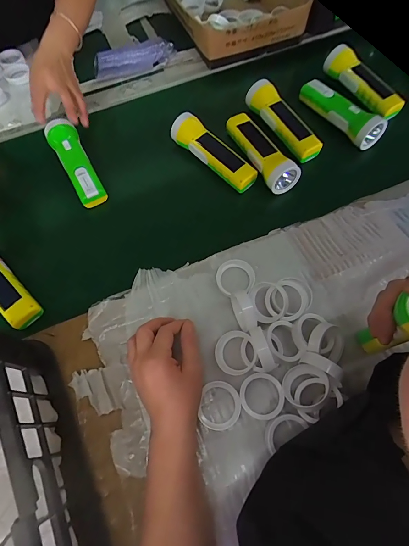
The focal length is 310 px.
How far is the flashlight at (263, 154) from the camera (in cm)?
53.3
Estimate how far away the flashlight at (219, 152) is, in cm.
54.8
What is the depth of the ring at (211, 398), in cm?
38.3
